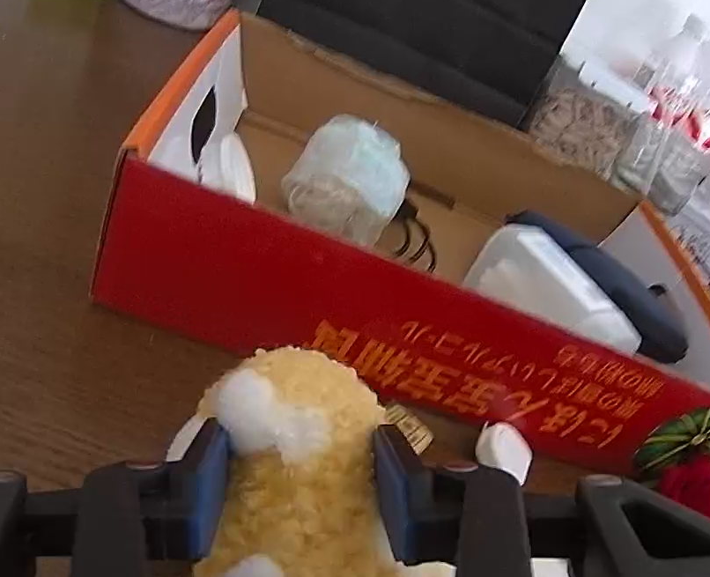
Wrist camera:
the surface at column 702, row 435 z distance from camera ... 29.3 centimetres
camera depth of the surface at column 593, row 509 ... 8.8 centimetres
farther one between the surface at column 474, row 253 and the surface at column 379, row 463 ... The surface at column 474, row 253
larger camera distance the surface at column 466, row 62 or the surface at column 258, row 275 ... The surface at column 466, row 62
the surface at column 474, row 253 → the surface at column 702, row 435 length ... 19.8 centimetres
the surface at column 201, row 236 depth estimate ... 23.0 centimetres
